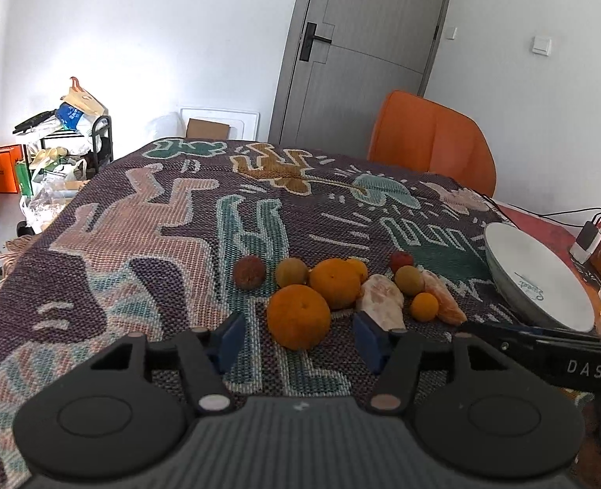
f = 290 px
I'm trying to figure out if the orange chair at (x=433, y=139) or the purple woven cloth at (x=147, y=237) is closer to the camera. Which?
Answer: purple woven cloth
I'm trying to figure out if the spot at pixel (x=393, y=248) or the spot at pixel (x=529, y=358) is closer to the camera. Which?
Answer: spot at pixel (x=529, y=358)
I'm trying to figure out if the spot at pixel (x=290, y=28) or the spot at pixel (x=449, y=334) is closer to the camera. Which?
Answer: spot at pixel (x=449, y=334)
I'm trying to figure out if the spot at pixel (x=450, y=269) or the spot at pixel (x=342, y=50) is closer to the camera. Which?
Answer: spot at pixel (x=450, y=269)
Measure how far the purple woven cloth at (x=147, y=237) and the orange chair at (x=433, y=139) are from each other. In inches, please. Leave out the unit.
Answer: 33.8
